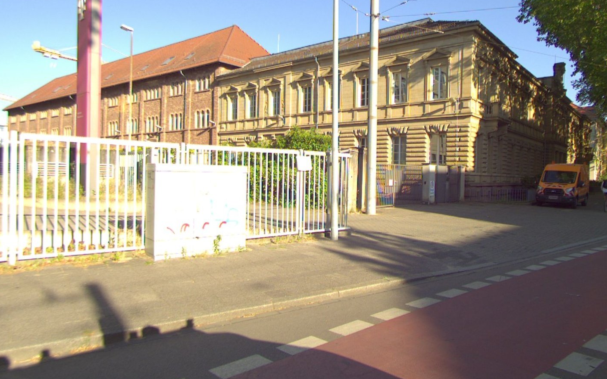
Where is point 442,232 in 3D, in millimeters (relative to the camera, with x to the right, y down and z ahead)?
(3738, 1108, 11434)

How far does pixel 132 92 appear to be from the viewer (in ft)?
168

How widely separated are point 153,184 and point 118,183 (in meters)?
0.57

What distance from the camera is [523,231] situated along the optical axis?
477 inches

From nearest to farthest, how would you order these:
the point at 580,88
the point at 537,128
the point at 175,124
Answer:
1. the point at 537,128
2. the point at 175,124
3. the point at 580,88

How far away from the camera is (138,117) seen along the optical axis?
49.9 m

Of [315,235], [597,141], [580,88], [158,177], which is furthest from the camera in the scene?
[597,141]

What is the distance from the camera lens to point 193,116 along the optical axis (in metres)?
43.4

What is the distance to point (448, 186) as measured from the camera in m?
23.6

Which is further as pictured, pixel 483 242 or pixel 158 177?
pixel 483 242

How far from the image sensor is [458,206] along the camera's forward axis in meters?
20.0

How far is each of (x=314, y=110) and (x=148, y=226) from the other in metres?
26.5

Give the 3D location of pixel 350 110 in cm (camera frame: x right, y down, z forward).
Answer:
(344, -551, 3081)

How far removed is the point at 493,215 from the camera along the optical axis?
16511mm

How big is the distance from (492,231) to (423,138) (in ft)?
50.9

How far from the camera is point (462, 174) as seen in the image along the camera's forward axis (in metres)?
24.6

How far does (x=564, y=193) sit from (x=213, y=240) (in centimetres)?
2171

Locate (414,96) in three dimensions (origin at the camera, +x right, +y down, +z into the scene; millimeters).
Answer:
(7254, -5845, 27481)

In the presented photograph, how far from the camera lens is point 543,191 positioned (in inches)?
920

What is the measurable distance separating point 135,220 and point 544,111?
146 ft

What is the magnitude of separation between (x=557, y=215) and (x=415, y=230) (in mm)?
9566

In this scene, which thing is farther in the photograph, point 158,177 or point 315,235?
point 315,235

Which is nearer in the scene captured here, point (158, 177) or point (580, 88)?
point (158, 177)
